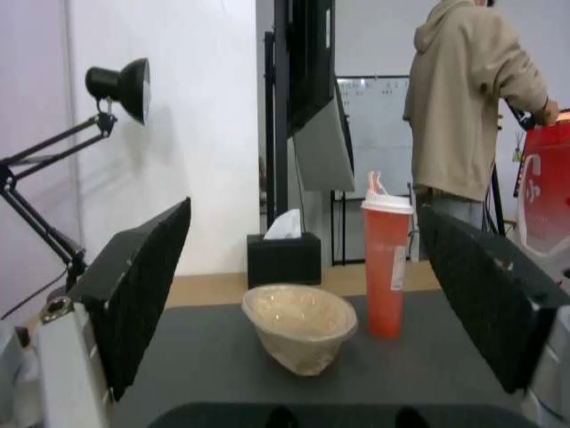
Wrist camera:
Operator: Need to know the nearer one: point (27,104) or the tall red cup near (388,261).
Options: the tall red cup near (388,261) | point (27,104)
Robot: the tall red cup near (388,261)
Operator: nearer the camera? point (119,68) or point (173,305)
Options: point (119,68) | point (173,305)
Robot: point (173,305)
Operator: Distance of point (521,75) from the lens?
Options: 1149 millimetres | 5273 millimetres | 2462 millimetres | 536 millimetres
Robot: 1149 millimetres
Operator: Does point (396,373) appear closer to the camera than point (116,134) in this picture?
Options: Yes | No
Robot: Yes
Operator: Estimate how far from the lens point (22,65) is.
Options: 445 millimetres | 253 millimetres | 783 millimetres | 143 millimetres
Robot: 783 millimetres
Operator: what is distance between point (173,305) and the tall red cup near (388,261)
Options: 339 millimetres | 489 millimetres
Robot: 489 millimetres
Operator: Next, the distance between point (27,104) and point (116,134).
Options: 351 millimetres | 543 millimetres | 227 millimetres | 147 millimetres
Robot: 227 millimetres
